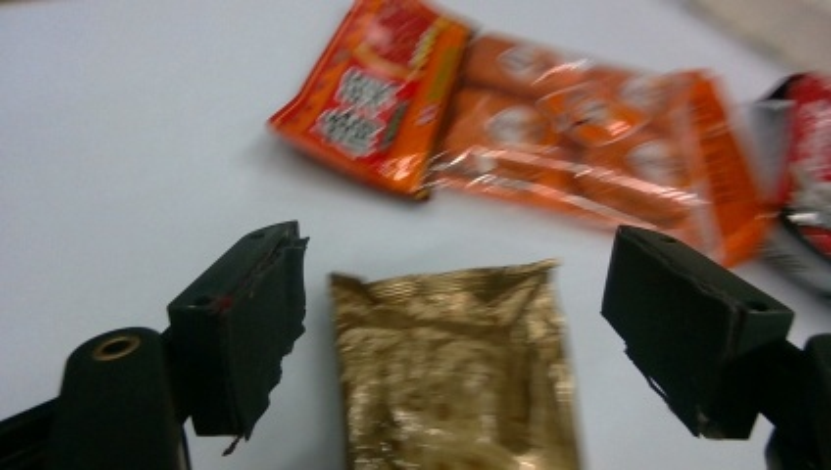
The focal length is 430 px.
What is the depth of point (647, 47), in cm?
35.6
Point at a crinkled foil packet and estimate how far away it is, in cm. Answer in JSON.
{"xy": [457, 382], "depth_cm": 14.5}
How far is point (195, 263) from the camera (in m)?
0.18
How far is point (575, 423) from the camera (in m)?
0.14
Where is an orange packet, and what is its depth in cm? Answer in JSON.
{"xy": [361, 116], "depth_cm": 23.9}
